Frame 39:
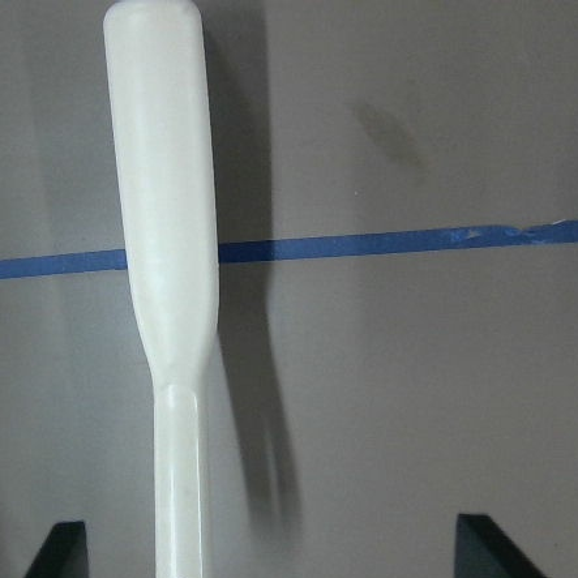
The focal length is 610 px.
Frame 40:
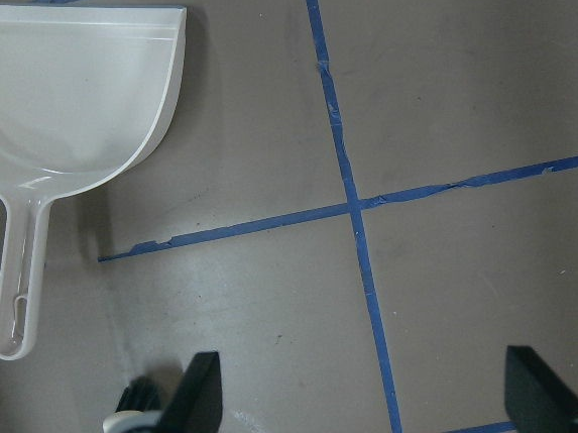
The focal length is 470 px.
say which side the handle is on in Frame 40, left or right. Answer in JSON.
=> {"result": "left"}
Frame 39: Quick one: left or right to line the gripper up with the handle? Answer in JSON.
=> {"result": "left"}
